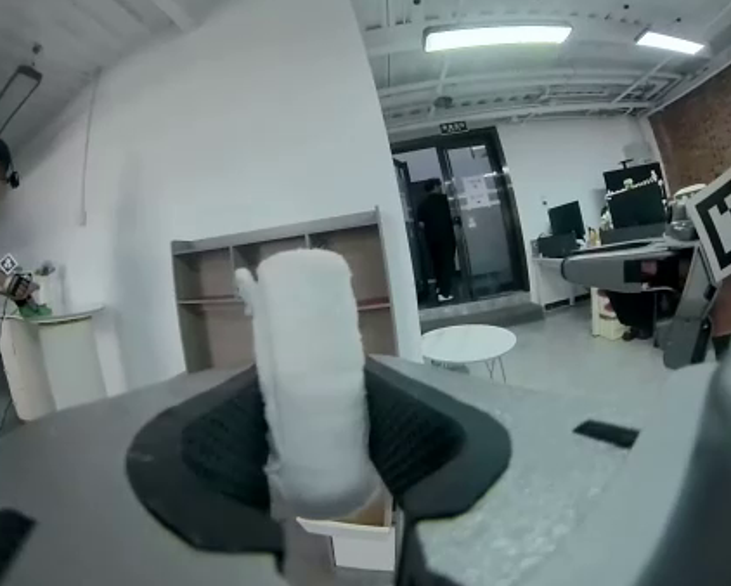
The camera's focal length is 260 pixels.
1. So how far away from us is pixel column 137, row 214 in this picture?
104.1 cm
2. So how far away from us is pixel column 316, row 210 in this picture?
99.2 cm
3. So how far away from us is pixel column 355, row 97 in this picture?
91.1 cm
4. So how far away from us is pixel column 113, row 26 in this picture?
62.7 cm
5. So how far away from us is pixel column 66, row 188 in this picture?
105.1 cm
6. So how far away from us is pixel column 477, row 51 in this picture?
185.7 cm
